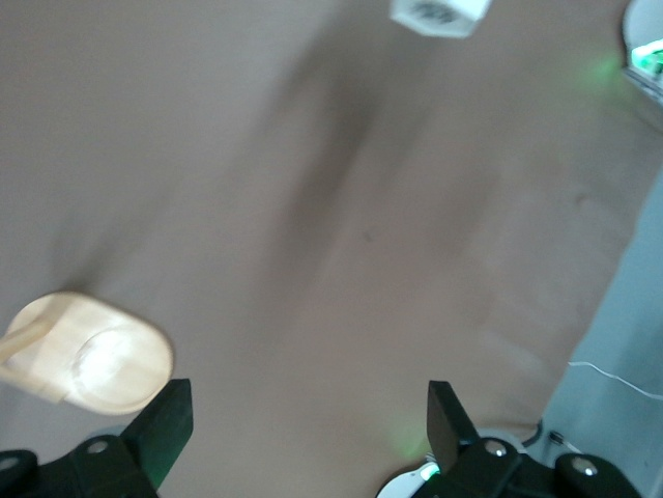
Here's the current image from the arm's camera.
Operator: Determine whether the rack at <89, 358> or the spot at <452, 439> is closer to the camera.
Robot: The spot at <452, 439>
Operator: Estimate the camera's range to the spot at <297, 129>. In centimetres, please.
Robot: 63.8 centimeters
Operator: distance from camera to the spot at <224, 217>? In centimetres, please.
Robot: 61.6 centimeters
